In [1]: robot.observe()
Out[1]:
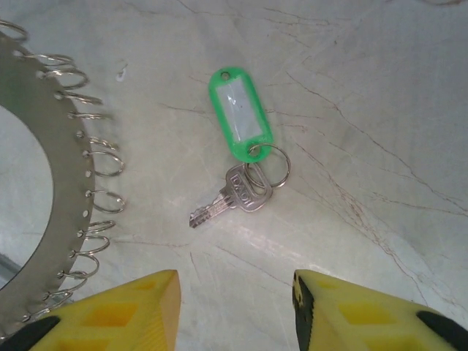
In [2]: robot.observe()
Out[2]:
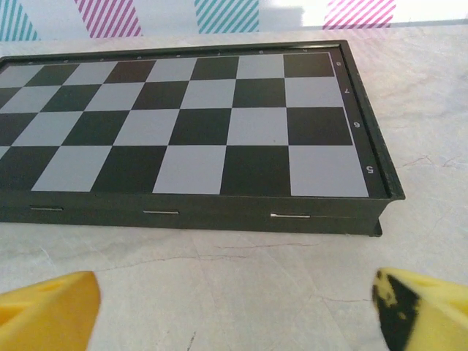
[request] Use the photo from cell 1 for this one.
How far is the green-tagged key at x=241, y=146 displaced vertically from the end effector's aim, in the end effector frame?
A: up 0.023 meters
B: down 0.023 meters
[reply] A
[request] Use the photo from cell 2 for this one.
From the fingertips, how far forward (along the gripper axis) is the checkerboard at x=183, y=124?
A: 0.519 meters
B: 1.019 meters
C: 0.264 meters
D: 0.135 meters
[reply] D
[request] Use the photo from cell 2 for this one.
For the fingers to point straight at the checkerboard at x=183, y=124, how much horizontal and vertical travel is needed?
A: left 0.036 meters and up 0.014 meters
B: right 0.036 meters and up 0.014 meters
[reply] A
